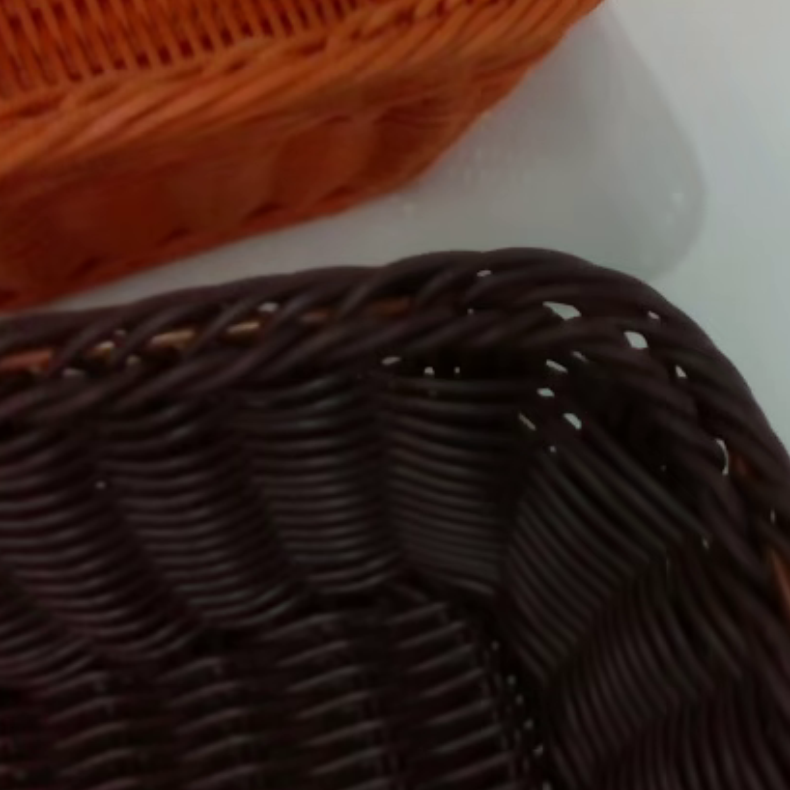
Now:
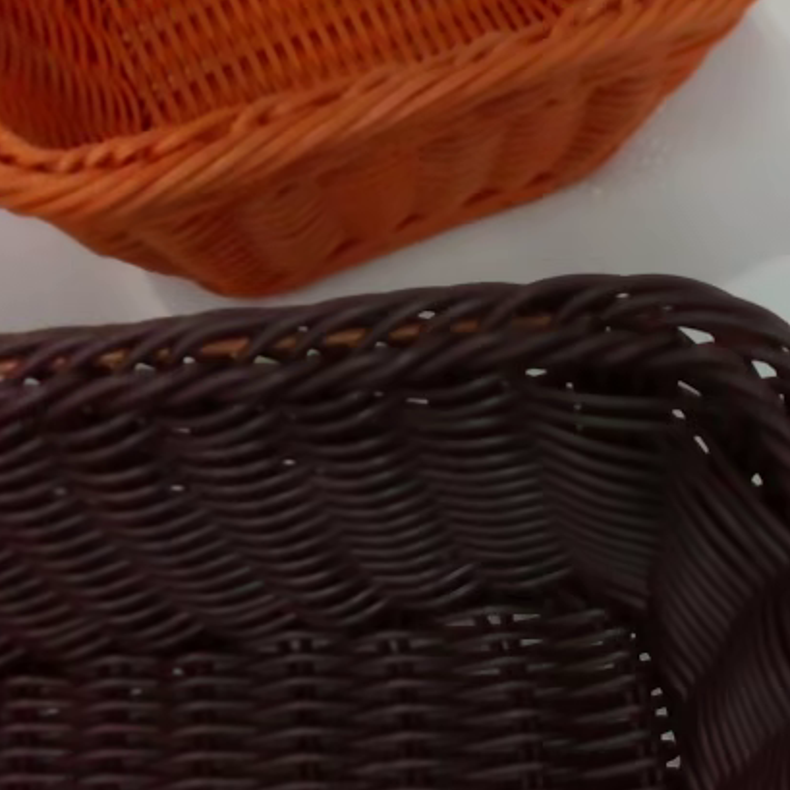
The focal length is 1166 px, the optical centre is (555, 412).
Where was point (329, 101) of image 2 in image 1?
[43, 109]
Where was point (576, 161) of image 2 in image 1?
[378, 176]
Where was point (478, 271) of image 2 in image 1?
hidden
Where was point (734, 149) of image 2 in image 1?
[562, 170]
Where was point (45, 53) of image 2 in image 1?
out of view
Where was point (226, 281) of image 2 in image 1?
out of view
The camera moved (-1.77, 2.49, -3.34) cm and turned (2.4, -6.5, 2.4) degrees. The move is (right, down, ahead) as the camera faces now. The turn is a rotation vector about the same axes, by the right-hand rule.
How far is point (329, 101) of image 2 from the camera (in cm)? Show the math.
Same point in image 1: (43, 109)
Lens distortion: small
With the camera's turn undone = (43, 109) rotated by (-2.4, 6.5, -2.4) degrees = (187, 190)
Parallax in x = 187 - 329 = -142 px
Pixels from centre = 187 - 555 = -368 px
Depth = (focal length * move right - pixels from centre * move ahead) / parallax = (1166 * (-1.77) - (-368) * (-3.34)) / (-142) = (-2063.82 - 1229.12) / (-142) = -3292.94 / (-142) = 23.2 cm
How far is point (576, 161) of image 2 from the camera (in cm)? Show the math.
Same point in image 1: (378, 176)
Lens distortion: small
With the camera's turn undone = (378, 176) rotated by (-2.4, 6.5, -2.4) degrees = (504, 234)
Parallax in y = 234 - 161 = 73 px
Pixels from centre = 234 - 412 = -178 px
Depth = (focal length * move down - pixels from centre * move ahead) / parallax = (1166 * 2.49 - (-178) * (-3.34)) / 73 = (2903.34 - 594.52) / 73 = 2308.82 / 73 = 31.6 cm
